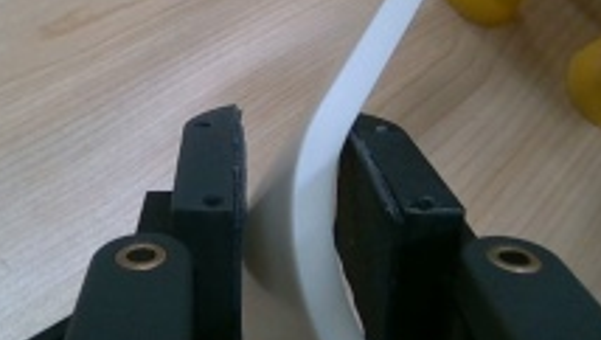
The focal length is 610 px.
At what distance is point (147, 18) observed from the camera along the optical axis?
0.226 m

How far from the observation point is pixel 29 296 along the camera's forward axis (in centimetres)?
17.2

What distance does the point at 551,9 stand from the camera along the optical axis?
12.09 inches

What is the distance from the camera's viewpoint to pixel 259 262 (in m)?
0.090

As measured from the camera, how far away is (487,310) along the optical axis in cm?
6.7

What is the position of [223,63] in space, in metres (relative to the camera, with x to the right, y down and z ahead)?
(-0.030, -0.041, 0.229)

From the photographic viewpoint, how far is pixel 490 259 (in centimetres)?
7.4

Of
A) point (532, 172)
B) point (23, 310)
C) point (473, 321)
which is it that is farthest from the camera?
point (532, 172)

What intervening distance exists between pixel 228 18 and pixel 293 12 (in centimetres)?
2.9

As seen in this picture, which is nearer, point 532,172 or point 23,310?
point 23,310

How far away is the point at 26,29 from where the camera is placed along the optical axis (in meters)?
0.207

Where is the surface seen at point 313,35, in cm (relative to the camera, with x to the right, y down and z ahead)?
(0.5, -5.5, 24.9)

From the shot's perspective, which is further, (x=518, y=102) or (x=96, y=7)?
(x=518, y=102)

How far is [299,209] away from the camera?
0.283 ft

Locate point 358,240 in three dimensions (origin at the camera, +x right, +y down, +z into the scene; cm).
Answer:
(0.8, 1.0, 9.0)

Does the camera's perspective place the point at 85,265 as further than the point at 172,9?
No

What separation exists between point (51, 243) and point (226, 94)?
82 mm

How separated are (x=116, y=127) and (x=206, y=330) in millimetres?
140

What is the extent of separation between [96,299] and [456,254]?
43 mm

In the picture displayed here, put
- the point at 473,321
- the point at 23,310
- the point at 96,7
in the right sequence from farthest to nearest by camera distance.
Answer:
the point at 96,7
the point at 23,310
the point at 473,321

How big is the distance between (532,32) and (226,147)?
24.2 centimetres

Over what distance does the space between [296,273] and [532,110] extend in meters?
0.217

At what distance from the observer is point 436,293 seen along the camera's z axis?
0.081 metres
